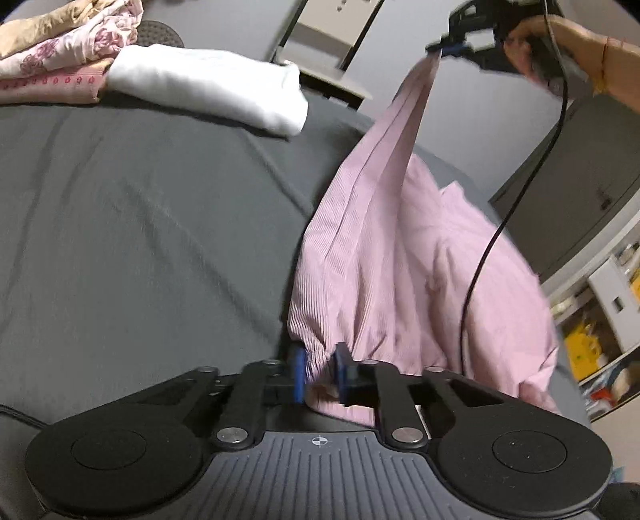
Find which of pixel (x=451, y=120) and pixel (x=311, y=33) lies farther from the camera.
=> pixel (x=451, y=120)
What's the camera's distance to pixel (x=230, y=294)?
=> 17.8 centimeters
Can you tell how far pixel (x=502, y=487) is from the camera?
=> 3.7 centimeters
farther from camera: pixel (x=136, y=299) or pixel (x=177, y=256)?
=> pixel (x=177, y=256)
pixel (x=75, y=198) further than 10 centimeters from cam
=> yes
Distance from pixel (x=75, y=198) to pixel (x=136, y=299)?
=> 11.4 centimeters
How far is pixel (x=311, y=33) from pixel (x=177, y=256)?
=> 156.4 centimeters
